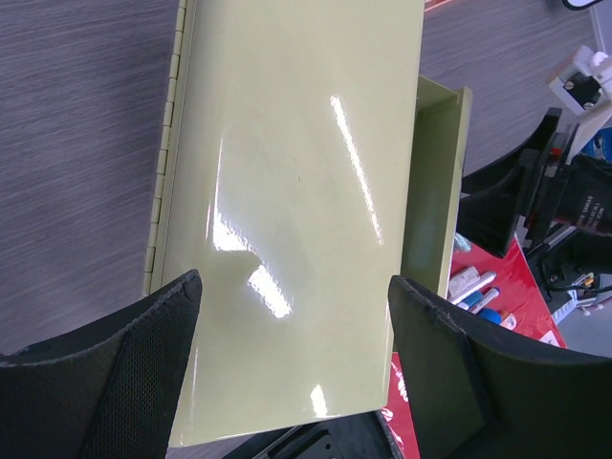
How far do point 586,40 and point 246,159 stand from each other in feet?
2.416

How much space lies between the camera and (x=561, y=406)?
56 millimetres

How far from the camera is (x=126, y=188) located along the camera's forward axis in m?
0.337

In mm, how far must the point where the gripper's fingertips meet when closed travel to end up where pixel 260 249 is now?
44

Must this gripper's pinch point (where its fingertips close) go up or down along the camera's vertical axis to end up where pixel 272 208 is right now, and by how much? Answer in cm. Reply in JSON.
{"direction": "up", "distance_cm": 3.0}

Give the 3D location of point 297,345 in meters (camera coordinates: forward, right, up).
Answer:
(0.198, -0.005, -0.060)

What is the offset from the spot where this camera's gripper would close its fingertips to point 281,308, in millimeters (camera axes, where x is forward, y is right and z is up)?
(44, -10, -21)

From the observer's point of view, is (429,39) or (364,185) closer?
(364,185)

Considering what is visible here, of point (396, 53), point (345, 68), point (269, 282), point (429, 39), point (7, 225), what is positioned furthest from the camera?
point (429, 39)

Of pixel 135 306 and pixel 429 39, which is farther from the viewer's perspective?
pixel 429 39

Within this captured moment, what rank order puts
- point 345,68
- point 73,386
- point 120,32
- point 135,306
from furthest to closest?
point 120,32
point 345,68
point 135,306
point 73,386

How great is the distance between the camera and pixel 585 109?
26.7 cm

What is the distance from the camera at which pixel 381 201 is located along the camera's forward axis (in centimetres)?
22.9

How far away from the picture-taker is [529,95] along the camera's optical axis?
57.1 centimetres

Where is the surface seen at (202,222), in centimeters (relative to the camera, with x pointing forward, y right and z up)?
(17.5, -4.9, 0.4)

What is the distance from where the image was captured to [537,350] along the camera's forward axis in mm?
73

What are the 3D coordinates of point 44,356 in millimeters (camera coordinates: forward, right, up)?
(67, -47, -22)

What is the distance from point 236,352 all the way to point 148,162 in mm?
233

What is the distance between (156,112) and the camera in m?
0.346

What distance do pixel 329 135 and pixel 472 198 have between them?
0.633 feet

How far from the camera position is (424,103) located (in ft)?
1.141

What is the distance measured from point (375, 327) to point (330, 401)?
0.050 meters

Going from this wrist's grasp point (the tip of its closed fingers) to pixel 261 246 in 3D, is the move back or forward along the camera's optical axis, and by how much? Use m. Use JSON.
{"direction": "forward", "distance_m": 0.038}

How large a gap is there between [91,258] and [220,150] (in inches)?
8.62

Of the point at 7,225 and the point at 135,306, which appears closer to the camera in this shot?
the point at 135,306

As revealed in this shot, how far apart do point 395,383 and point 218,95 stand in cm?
38.5

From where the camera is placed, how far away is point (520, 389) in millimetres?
62
